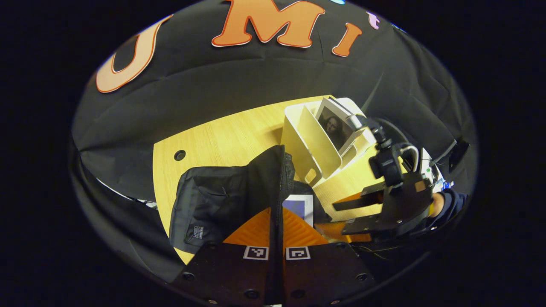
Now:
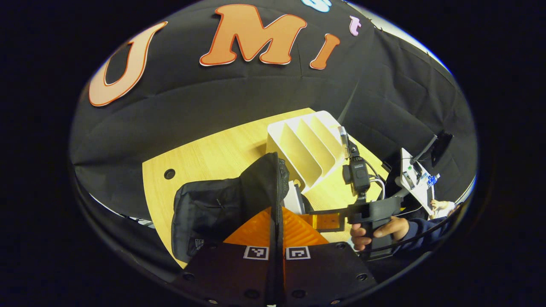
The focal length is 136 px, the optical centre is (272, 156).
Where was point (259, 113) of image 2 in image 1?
[277, 96]
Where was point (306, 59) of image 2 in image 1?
[328, 44]
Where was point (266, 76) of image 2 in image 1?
[285, 58]
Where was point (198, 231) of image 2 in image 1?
[198, 219]
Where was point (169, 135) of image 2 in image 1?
[182, 116]
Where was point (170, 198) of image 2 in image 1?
[176, 181]
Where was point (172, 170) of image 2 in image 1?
[183, 152]
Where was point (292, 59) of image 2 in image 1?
[313, 43]
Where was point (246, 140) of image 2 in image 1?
[262, 123]
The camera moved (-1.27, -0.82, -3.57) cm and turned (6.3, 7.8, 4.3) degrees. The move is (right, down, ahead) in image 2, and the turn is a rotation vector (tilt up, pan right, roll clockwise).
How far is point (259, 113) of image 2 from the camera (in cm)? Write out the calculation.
In image 1: (277, 96)
Lens distortion: too large to triangulate
Depth ≈ 68.8 cm
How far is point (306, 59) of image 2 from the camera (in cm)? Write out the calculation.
In image 1: (328, 44)
Lens distortion: too large to triangulate
Depth ≈ 46.5 cm
